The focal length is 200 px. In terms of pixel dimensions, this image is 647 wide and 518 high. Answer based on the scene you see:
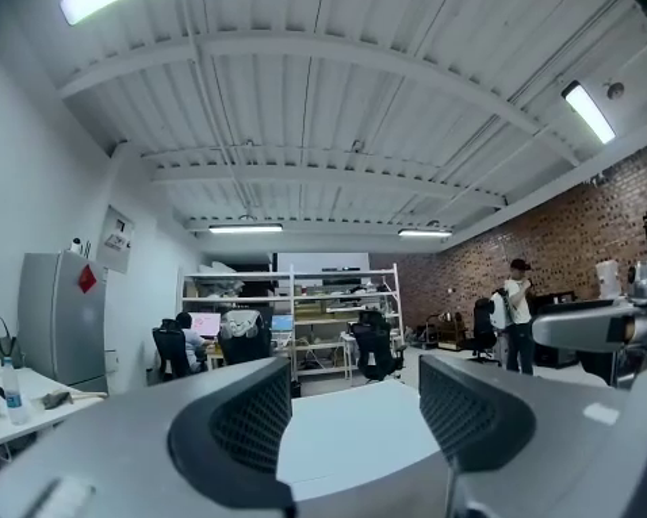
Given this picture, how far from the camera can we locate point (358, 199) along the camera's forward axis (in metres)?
3.782

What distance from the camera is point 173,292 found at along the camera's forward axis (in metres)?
3.346

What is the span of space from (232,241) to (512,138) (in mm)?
5472

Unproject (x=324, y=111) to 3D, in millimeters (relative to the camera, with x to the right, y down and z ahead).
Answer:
(-40, -1640, 2009)

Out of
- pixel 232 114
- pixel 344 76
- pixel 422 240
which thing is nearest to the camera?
pixel 344 76

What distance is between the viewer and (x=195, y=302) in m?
3.867

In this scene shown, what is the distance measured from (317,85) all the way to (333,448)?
2.498m

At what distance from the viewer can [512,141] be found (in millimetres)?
1904

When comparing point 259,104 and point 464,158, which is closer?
point 259,104

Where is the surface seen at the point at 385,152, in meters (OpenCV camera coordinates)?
(0.826, -1.520, 2.595)

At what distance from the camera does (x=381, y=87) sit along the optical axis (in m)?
1.657

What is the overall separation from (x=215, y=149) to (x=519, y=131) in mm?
4059

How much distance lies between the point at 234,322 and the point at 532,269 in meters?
4.891

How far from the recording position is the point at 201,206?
3689 millimetres

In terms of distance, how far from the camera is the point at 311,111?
201.2cm

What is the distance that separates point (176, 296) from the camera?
3.426 m

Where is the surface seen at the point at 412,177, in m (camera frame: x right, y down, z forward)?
(1.466, -1.402, 3.114)

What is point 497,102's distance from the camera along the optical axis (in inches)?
48.33

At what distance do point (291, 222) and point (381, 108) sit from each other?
3.073m

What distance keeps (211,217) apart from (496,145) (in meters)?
5.255

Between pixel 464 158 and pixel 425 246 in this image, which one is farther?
pixel 425 246

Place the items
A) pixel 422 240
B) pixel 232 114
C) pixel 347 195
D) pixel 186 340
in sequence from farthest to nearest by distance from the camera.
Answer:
1. pixel 422 240
2. pixel 347 195
3. pixel 186 340
4. pixel 232 114

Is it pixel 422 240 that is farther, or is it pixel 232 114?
pixel 422 240
